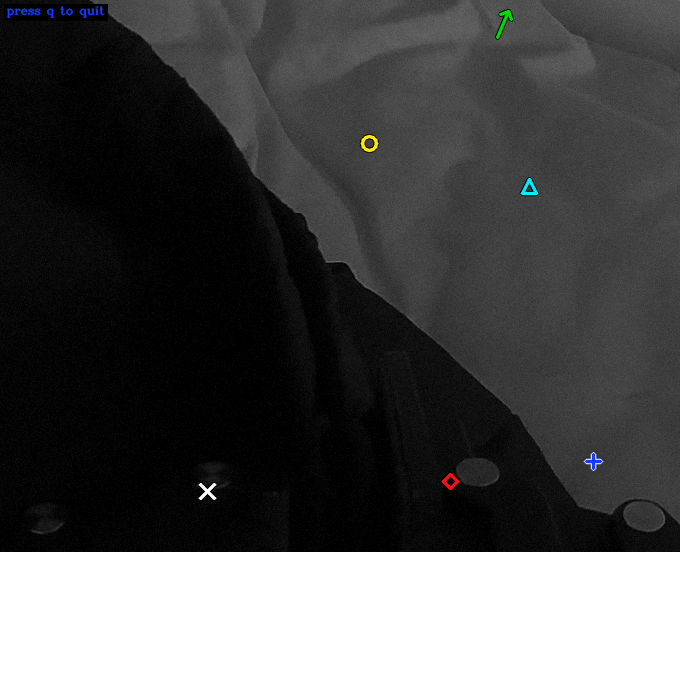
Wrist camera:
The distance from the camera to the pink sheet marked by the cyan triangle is 9 in.
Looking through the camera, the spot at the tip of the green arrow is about 12 in away.
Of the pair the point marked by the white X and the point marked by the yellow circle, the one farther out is the point marked by the yellow circle.
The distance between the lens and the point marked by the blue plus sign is 7 in.
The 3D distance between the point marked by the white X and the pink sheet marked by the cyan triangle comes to 8 in.
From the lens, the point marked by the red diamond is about 3 in away.
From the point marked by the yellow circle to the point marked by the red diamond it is 8 in.
